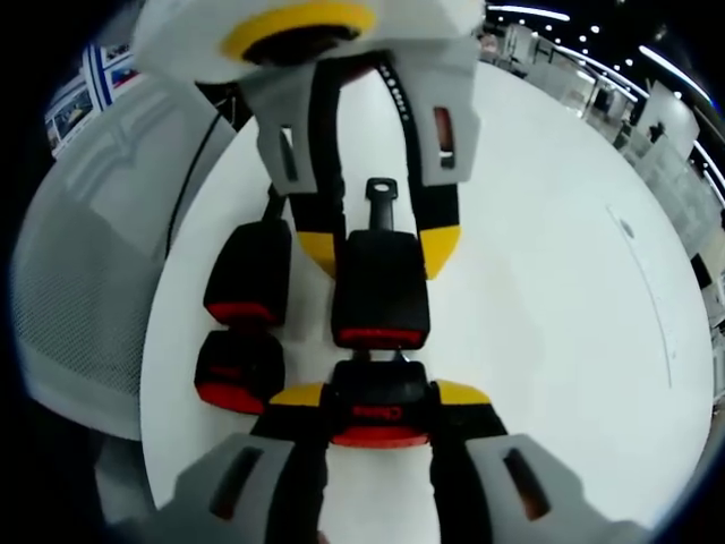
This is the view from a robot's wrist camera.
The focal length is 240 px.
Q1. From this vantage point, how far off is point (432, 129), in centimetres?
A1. ~7.7 centimetres

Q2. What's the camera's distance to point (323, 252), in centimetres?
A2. ~13.1 centimetres

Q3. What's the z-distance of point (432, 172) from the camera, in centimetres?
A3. ~9.0 centimetres

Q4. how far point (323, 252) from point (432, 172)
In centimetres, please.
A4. ~7.2 centimetres

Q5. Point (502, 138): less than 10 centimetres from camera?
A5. no

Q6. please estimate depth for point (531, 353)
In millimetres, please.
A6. ~134 millimetres

